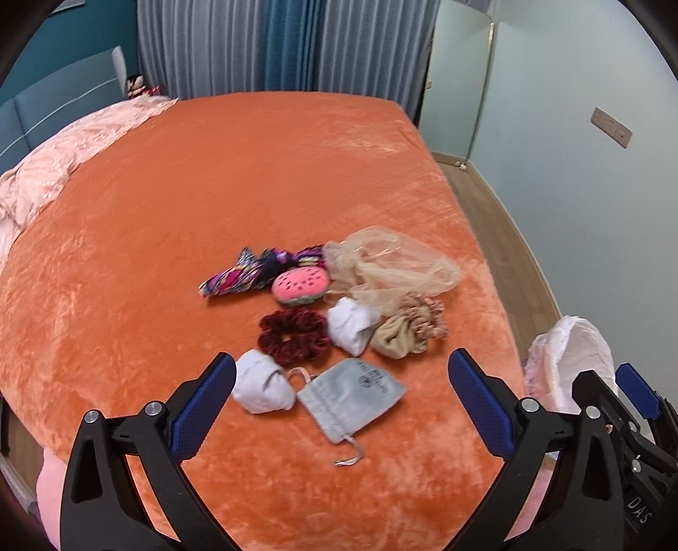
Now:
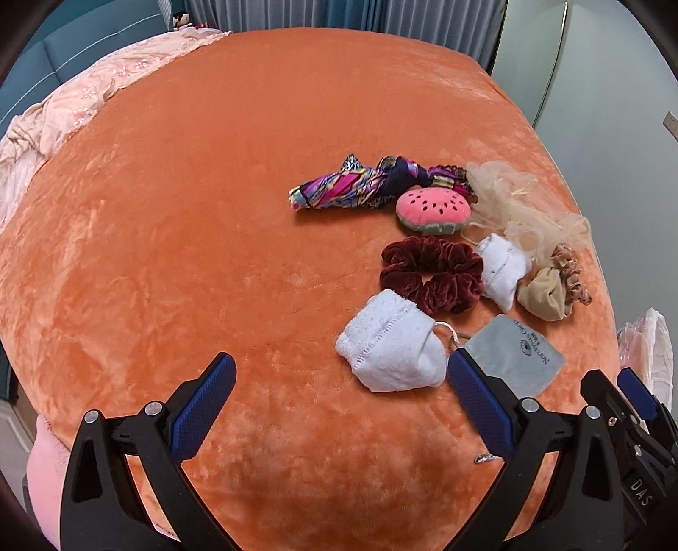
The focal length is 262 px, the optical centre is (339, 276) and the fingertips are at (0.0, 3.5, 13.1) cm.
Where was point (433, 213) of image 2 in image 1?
[293, 291]
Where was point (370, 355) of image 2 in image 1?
[240, 389]
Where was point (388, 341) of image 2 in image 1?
[248, 380]
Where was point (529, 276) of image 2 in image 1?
[378, 325]
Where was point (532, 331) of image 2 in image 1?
[375, 368]
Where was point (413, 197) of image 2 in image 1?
[281, 280]
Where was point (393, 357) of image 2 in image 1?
[251, 390]
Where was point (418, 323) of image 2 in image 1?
[266, 369]
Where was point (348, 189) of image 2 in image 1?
[236, 280]
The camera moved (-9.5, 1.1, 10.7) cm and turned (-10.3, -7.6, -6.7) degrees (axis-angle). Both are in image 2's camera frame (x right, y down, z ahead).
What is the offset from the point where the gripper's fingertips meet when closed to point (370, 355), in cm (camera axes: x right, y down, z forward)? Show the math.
In image 1: (240, 389)
Lens distortion: too large to triangulate
Estimated depth: about 14.9 cm
Right of the camera: about 1.8 cm
Down from the camera: about 4.7 cm
Offset = (right, down, depth) - fingertips = (1.8, 4.7, 14.9) - (0.0, 3.5, 13.1) = (1.8, 1.2, 1.8) cm
Is that point where the fingertips would close? maybe
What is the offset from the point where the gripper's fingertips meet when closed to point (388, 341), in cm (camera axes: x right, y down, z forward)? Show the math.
In image 1: (248, 380)
Lens distortion: too large to triangulate
Estimated depth: about 14.8 cm
Right of the camera: about 2.9 cm
Down from the camera: about 3.8 cm
Offset = (right, down, depth) - fingertips = (2.9, 3.8, 14.8) - (0.0, 3.5, 13.1) = (2.9, 0.3, 1.7) cm
Is that point where the fingertips would close? no
